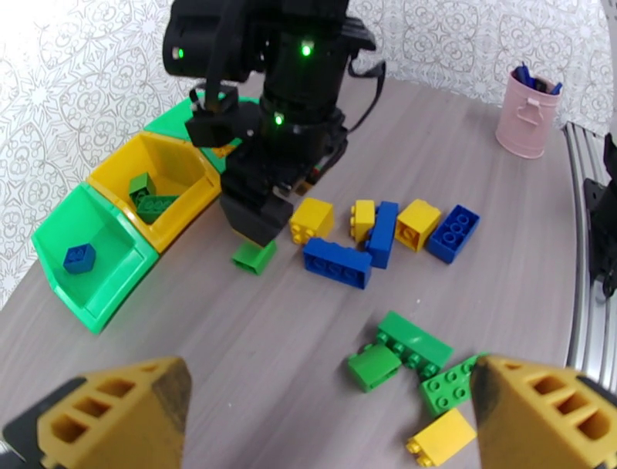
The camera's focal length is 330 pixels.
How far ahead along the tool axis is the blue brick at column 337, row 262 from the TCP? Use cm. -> About 18.5 centimeters
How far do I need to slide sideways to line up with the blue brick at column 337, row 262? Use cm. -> Right: 1.2 centimeters
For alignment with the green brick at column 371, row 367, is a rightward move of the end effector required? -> Yes
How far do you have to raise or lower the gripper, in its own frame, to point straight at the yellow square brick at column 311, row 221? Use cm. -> Down: 6.5 centimeters
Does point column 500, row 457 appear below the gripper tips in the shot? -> Yes
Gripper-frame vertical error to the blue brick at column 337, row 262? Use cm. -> Down: 8.1 centimeters
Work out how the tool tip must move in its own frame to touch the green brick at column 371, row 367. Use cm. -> Right: 3.5 centimeters, down: 11.7 centimeters, forward: 9.3 centimeters
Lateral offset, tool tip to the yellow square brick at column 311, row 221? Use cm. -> Left: 1.2 centimeters
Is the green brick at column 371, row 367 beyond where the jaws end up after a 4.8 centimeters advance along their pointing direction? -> Yes
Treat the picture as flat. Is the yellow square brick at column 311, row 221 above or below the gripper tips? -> Above
